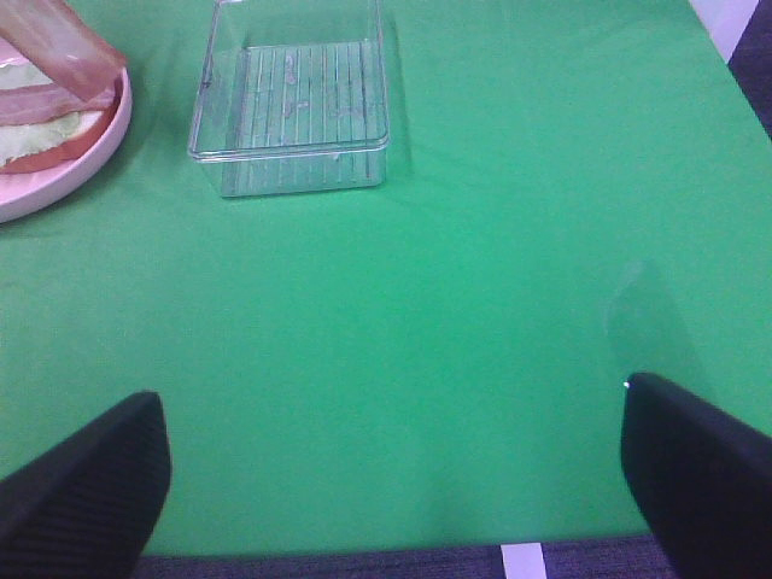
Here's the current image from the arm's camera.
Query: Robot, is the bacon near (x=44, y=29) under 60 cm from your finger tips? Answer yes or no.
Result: yes
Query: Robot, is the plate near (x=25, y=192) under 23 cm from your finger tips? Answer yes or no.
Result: no
